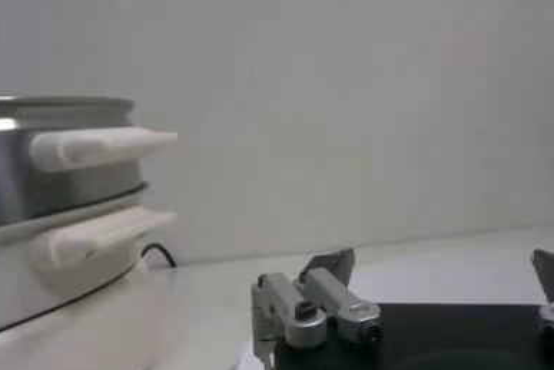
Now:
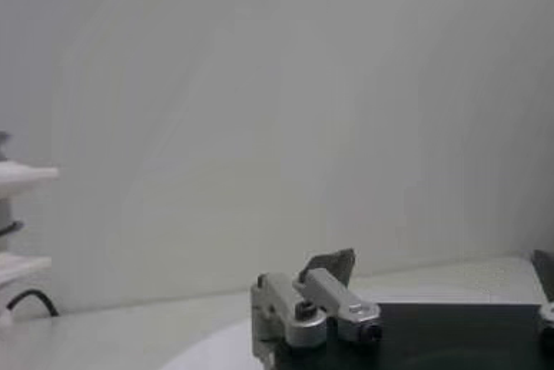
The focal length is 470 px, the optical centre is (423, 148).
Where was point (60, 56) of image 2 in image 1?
[165, 33]
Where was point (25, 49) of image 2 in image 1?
[136, 28]
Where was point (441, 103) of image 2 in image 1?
[523, 64]
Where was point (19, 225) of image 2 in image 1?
[146, 185]
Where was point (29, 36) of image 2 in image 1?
[139, 15]
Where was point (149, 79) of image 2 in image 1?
[242, 50]
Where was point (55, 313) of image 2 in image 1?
[173, 264]
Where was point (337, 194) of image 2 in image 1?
[419, 157]
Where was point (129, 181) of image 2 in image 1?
[229, 147]
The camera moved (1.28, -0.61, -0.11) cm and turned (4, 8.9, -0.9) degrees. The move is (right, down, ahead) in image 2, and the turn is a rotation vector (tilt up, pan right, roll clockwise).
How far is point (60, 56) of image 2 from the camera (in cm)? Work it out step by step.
Same point in image 1: (165, 33)
Lens distortion: small
Without the rotation = (165, 33) rotated by (-4, -8.9, 0.9) degrees = (67, 52)
Shift in x = 67 − 60 = 7 px, too small to triangulate
Depth ≈ 60.2 cm
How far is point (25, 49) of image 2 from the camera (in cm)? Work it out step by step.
Same point in image 1: (136, 28)
Lens distortion: small
Without the rotation = (136, 28) rotated by (-4, -8.9, 0.9) degrees = (32, 45)
Shift in x = 32 − 25 = 7 px, too small to triangulate
Depth ≈ 59.5 cm
